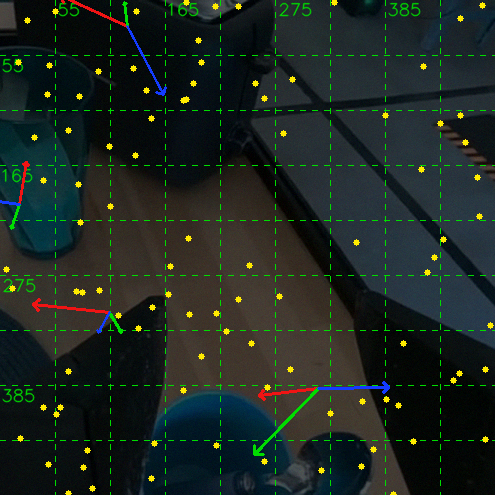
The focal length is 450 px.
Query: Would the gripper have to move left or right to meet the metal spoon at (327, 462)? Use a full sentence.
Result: Measured against the claw, the metal spoon at (327, 462) lies right.
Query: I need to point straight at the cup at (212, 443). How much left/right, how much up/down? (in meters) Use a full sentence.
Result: For a straight-on approach to the cup at (212, 443), shift the end effector 0.009 metres left and 0.153 metres down.
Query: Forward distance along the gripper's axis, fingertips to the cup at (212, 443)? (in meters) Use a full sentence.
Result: The gripper's remaining advance to be level with the cup at (212, 443) is 0.115 metres.
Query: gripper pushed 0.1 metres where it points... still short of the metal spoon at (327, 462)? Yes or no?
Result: No
